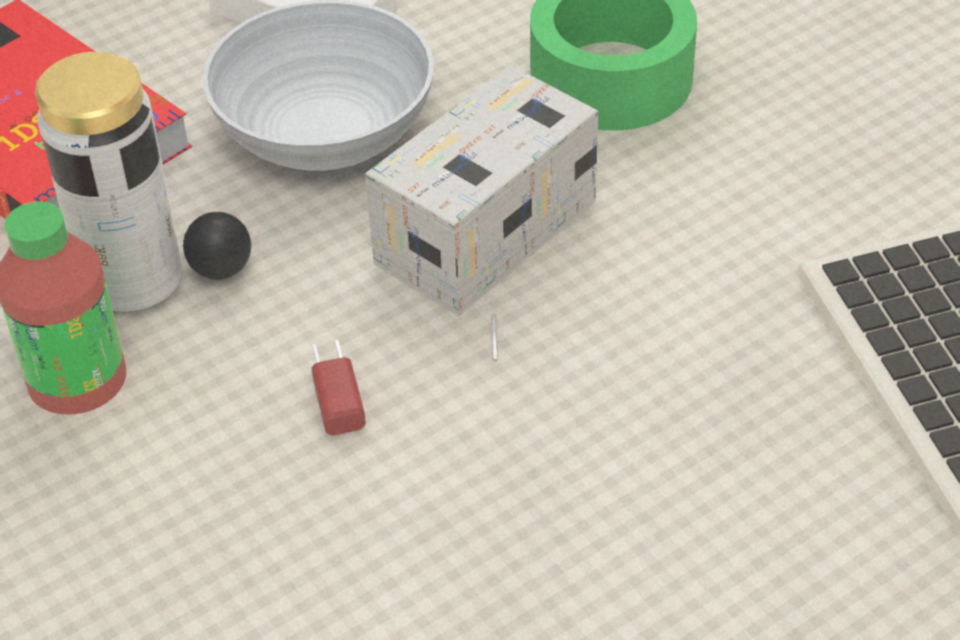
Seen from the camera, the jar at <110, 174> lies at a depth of 0.982 m.
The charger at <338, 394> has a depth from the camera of 0.991 m.
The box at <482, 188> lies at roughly 1.021 m from the camera.
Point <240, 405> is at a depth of 1.012 m.
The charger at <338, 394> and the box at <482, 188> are 0.141 m apart.
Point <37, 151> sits 1.122 m from the camera.
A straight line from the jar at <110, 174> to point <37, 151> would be 0.160 m long.
